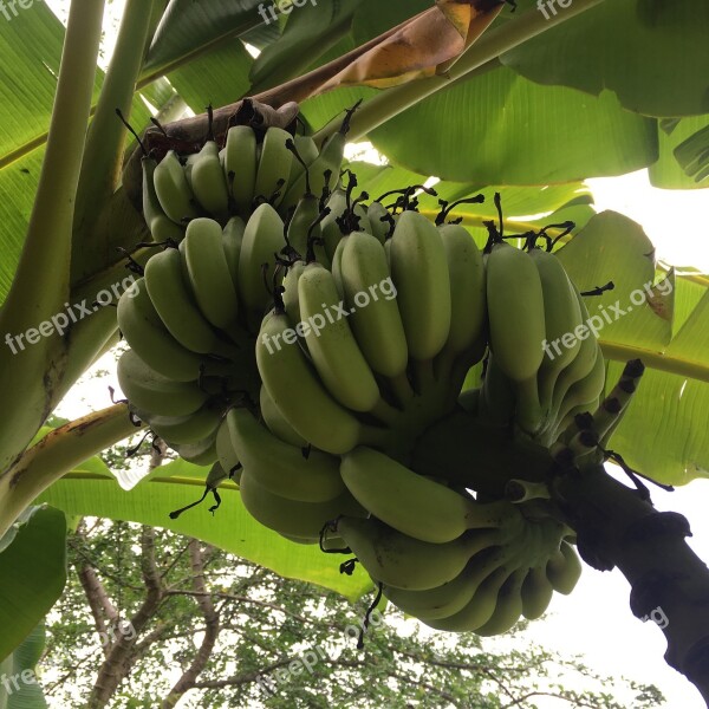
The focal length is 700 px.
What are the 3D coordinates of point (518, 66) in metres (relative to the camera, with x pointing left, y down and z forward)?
(-0.30, -0.53, 1.30)

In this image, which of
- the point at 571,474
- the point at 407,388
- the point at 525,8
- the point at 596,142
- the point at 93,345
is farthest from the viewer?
the point at 596,142

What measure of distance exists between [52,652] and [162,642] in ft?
2.65

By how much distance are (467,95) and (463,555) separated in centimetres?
119

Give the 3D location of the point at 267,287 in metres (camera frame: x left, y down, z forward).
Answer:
(0.09, -0.07, 0.74)

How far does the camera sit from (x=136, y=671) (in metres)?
5.09

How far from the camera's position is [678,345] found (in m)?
1.39

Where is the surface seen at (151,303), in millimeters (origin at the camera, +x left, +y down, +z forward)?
(233, -59, 809)

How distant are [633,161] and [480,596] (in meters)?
1.18

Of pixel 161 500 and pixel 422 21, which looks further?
pixel 161 500

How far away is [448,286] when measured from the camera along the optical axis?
655mm

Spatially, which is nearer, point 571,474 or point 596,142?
point 571,474

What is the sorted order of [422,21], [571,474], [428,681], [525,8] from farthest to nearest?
[428,681] → [525,8] → [422,21] → [571,474]

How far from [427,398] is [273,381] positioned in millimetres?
151

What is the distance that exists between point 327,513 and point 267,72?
893mm

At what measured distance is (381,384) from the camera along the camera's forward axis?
26.9 inches

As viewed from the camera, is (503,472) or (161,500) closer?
(503,472)

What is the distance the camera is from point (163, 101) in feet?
5.77

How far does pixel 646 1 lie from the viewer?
1282mm

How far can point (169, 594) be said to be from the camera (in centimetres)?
474

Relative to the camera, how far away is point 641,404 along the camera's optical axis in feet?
4.86

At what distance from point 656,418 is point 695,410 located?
8cm

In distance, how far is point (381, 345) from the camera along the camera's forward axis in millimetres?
639
